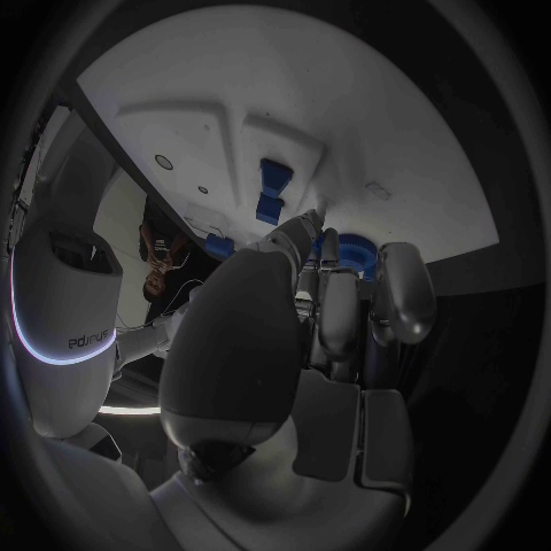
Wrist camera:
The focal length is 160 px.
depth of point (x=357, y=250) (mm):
154
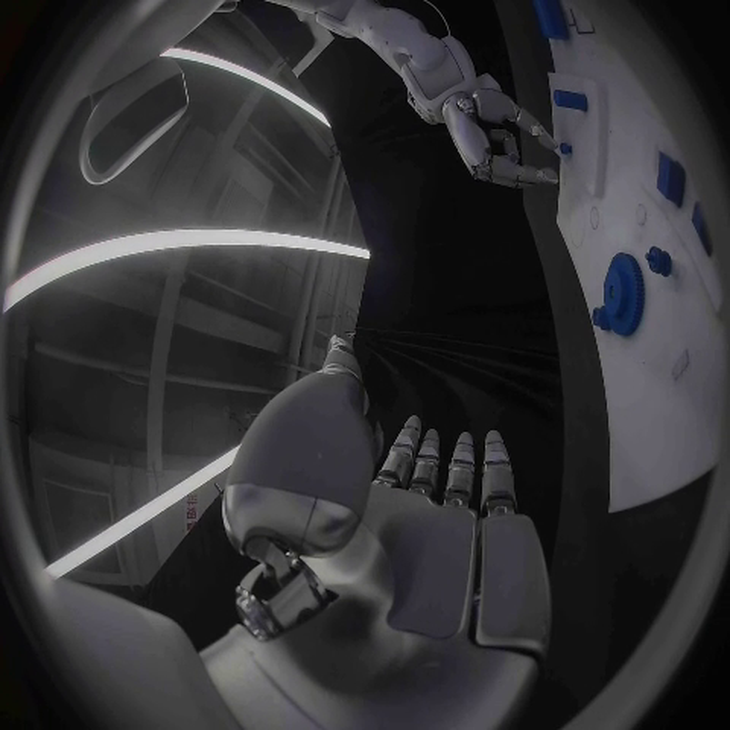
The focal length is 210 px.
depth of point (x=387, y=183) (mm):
1124
